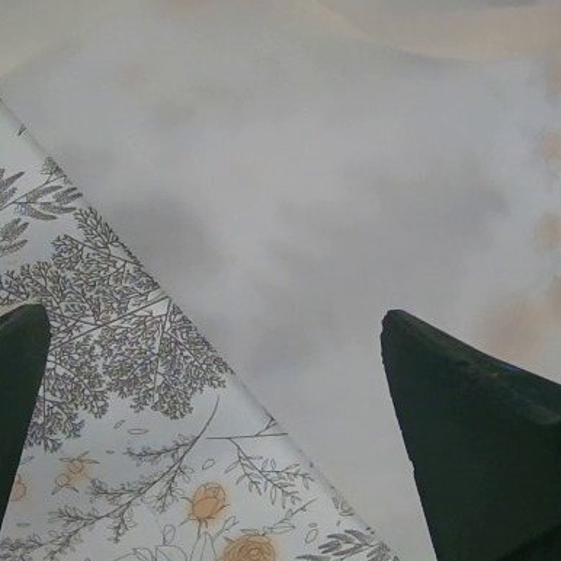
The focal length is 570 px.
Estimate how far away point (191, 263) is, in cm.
26.2
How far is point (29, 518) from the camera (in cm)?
26.6
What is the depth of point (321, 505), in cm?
29.2
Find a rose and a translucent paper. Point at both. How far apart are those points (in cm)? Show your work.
Rose: pixel (247, 558), depth ≈ 28.9 cm
Translucent paper: pixel (337, 111), depth ≈ 26.3 cm
Gap across the image ≈ 22.5 cm
Depth gap = 28.9 − 26.3 = 2.6 cm
Distance = √(gap across the image² + depth gap²) = √(22.5² + 2.6²) = 22.6 cm
